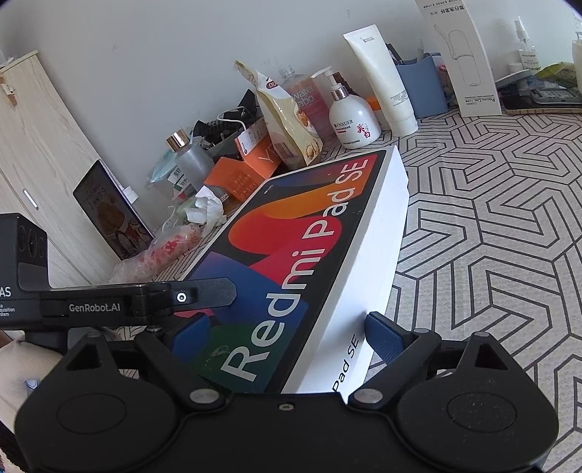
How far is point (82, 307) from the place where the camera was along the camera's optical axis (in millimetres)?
111

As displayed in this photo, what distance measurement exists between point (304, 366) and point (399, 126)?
0.413 meters

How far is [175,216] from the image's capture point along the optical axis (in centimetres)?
59.4

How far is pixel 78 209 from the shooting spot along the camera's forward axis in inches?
32.84

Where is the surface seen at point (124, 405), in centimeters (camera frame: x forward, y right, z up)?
(4.5, -3.7, -3.7)

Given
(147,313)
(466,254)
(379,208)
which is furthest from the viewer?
(466,254)

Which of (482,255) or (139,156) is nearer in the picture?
(482,255)

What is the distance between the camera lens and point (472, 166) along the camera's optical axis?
0.263m

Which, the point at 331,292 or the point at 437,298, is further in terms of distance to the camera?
the point at 437,298

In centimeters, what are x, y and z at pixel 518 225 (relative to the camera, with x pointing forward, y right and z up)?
(17.6, 19.3, 1.3)

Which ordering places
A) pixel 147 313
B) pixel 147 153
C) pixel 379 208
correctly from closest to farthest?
1. pixel 147 313
2. pixel 379 208
3. pixel 147 153

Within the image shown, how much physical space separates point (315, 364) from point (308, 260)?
62mm

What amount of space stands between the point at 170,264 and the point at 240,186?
0.657ft

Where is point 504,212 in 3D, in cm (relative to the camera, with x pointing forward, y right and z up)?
(19.5, 19.2, 2.5)

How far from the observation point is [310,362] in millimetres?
103

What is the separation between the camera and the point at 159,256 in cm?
48.0

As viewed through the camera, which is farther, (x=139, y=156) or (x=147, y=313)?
(x=139, y=156)

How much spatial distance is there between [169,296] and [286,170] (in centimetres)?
42.3

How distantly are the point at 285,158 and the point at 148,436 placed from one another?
1.526ft

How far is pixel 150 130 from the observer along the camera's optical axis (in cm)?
75.8

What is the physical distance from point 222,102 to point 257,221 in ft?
1.782

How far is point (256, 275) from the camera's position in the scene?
163mm

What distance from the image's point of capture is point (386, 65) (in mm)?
348
